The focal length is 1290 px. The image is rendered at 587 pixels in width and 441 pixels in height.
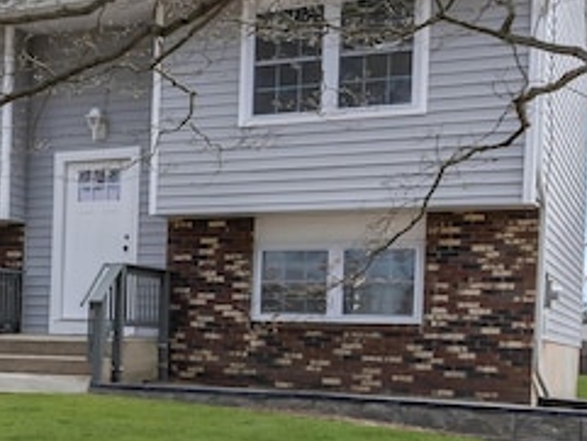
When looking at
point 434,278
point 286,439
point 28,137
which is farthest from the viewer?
point 28,137

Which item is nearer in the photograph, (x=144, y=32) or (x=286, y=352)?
(x=144, y=32)

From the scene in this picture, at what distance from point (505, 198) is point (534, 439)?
2.21 meters

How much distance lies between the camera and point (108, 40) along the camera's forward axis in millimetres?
13831

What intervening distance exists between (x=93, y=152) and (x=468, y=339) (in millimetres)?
4715

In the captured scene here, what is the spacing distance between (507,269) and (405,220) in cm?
104

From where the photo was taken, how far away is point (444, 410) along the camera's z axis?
442 inches

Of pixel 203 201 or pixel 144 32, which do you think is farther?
pixel 203 201

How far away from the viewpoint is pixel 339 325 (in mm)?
12991

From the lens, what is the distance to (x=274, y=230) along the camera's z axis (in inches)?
530

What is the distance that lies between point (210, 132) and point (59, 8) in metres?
8.51

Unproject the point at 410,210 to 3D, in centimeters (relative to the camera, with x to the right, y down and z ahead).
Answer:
(103, -9, 1170)

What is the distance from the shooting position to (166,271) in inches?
543

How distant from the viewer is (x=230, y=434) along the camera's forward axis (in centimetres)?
962

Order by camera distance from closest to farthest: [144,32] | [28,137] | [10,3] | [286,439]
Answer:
[144,32] → [10,3] → [286,439] → [28,137]

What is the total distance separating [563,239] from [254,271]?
13.3ft

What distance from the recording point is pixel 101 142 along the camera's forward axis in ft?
47.1

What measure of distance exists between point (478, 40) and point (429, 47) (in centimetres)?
47

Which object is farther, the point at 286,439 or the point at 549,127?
the point at 549,127

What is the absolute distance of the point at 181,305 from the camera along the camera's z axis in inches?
545

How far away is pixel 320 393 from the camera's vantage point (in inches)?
485

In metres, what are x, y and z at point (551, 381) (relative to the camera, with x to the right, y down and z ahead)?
(2.73, 1.70, 14.39)

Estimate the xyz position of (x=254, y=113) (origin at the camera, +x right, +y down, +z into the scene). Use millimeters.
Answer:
(-396, -1088, 13088)
